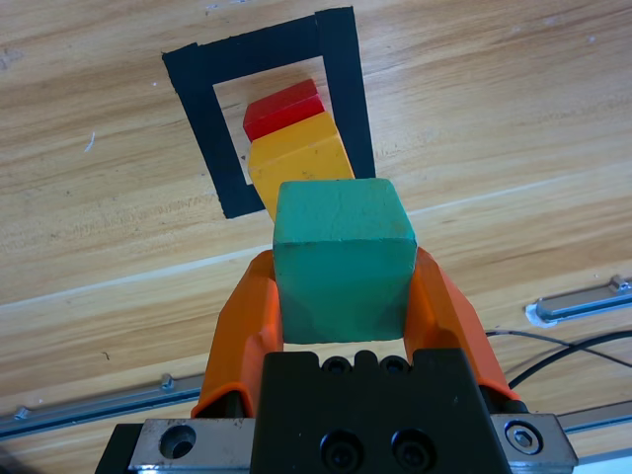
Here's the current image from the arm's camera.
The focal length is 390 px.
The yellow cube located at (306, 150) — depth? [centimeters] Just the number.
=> 15.5
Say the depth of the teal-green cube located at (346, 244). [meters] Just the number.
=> 0.106
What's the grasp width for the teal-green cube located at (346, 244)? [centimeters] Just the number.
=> 3.9
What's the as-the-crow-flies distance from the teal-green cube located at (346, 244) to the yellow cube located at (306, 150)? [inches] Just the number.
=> 2.5
